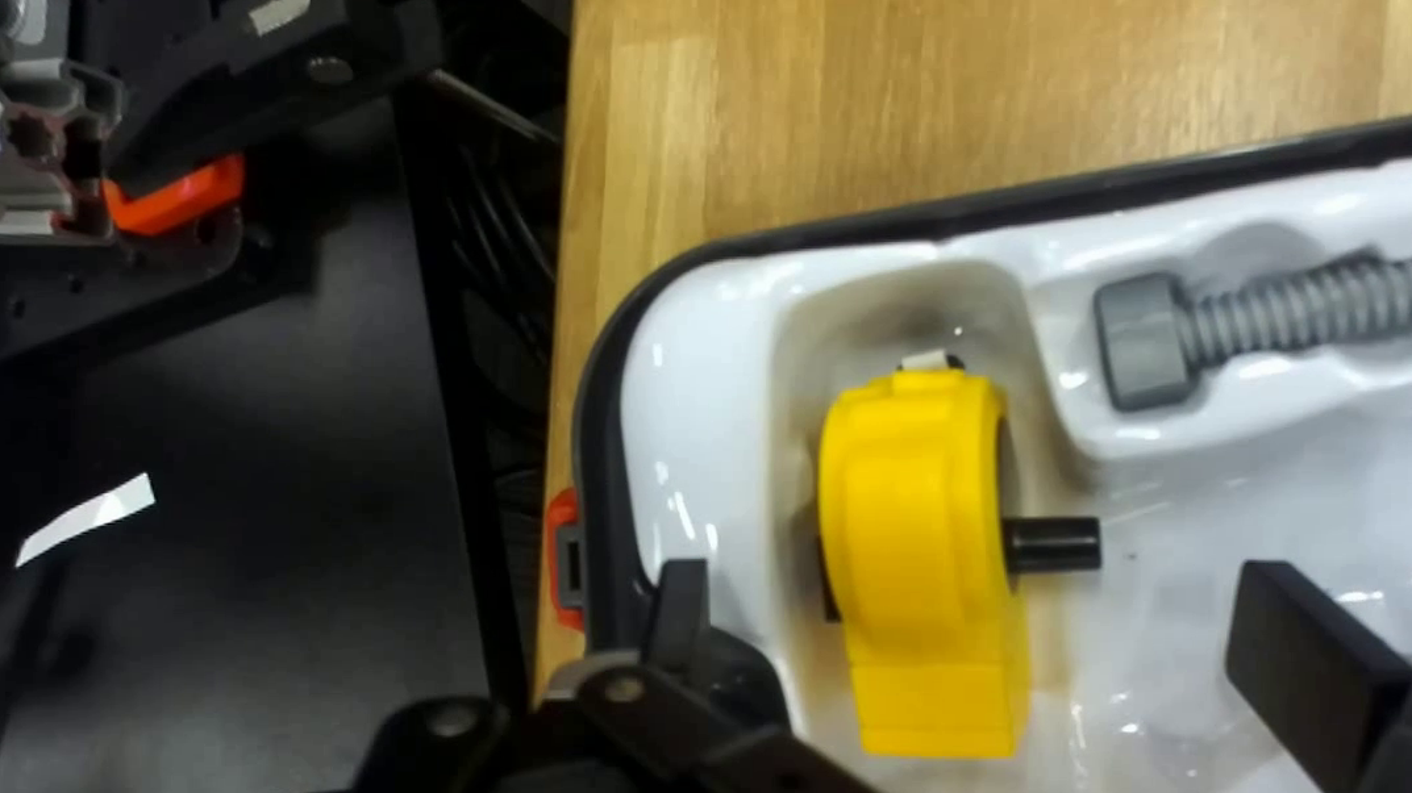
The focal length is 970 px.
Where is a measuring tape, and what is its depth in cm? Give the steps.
Pixel: (920, 551)
Endpoints: (948, 367), (973, 757)
Size in the image = sqrt((973 - 948)**2 + (757 - 367)**2) = 391 px
Actual size ~ 6.0 cm
Distance from the camera = focal length * actual size / size in the image = 970 * 6.0 / 391 = 14.9 cm
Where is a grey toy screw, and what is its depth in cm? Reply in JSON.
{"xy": [1308, 313], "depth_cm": 13.1}
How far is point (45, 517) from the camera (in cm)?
28.1
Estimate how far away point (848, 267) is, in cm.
15.2
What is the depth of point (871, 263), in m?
0.15
